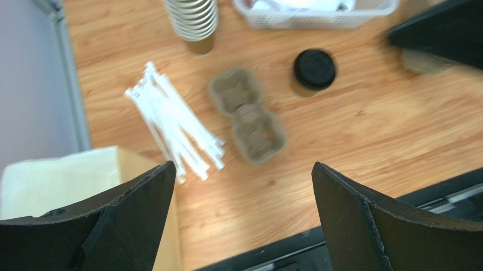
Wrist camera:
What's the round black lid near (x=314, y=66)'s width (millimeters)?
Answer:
81 mm
